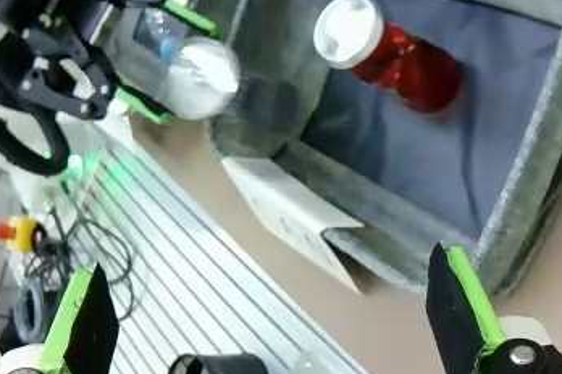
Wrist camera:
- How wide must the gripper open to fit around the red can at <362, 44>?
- 4.4cm.
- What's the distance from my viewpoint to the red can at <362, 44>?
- 35.4cm.
